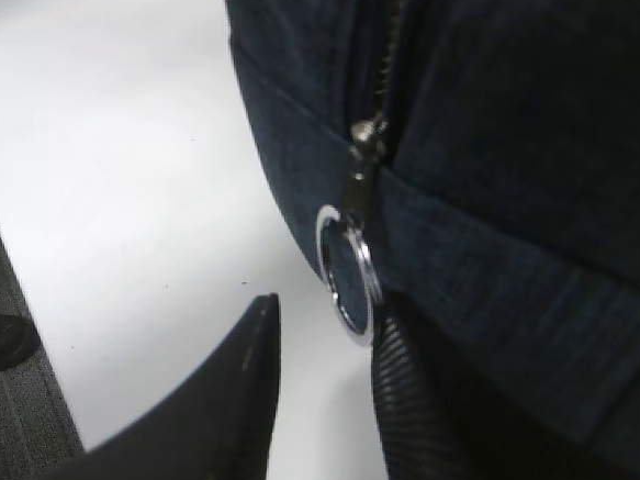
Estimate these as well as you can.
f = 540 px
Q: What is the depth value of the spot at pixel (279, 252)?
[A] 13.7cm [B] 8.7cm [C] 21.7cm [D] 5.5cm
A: C
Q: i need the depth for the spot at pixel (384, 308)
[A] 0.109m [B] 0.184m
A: A
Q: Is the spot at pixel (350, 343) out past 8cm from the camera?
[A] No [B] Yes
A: B
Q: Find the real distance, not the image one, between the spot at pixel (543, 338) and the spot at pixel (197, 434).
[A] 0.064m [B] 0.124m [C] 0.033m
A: A
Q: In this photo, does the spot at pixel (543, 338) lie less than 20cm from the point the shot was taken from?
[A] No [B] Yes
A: B
